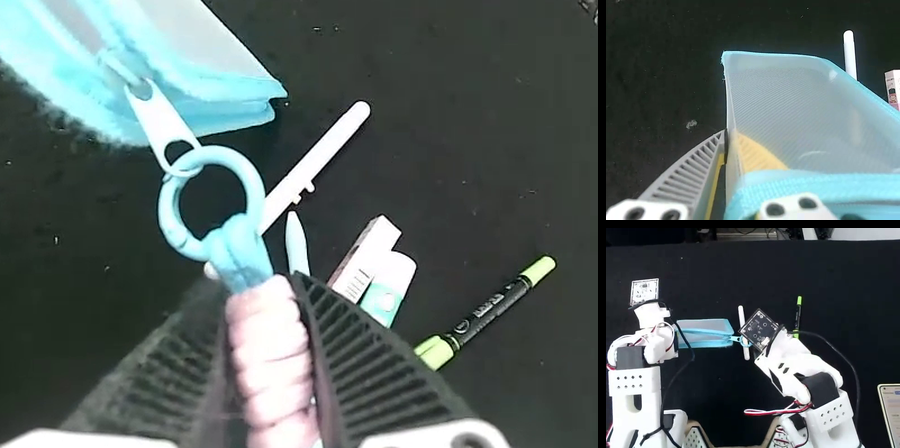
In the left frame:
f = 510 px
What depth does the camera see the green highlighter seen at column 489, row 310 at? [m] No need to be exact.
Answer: Looks like 0.29 m.
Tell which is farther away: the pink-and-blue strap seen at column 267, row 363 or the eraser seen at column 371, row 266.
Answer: The eraser, it's more distant.
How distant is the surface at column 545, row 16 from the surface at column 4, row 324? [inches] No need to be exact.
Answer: Roughly 16 in in a straight line.
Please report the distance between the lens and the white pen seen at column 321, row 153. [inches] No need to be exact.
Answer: Estimated at 11 in.
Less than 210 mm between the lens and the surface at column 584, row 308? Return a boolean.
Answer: False
